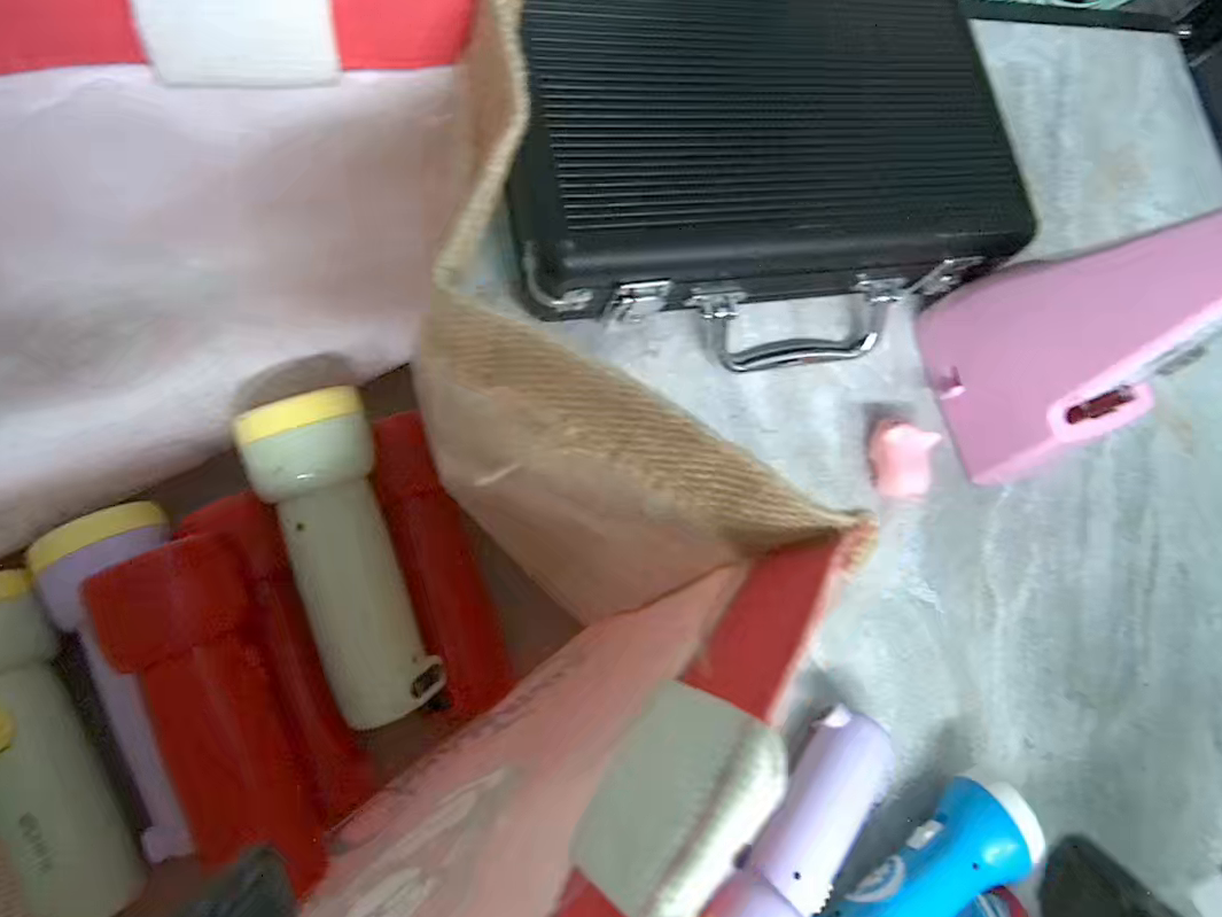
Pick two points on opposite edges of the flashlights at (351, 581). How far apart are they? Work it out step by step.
Actual span ≈ 12.1 cm
Endpoints: (290, 397), (398, 722)
Apparent span = √((398 − 290)² + (722 − 397)²) = 342 px
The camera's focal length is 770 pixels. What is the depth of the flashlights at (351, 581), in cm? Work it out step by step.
Depth = focal length × actual span ÷ apparent span = 770 × 12.1 ÷ 342 = 27.2 cm
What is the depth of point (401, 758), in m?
0.310
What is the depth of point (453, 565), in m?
0.320
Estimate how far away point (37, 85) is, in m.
0.164
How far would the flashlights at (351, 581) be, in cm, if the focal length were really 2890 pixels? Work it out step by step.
Depth = focal length × actual span ÷ apparent span = 2890 × 12.1 ÷ 342 = 102.2 cm
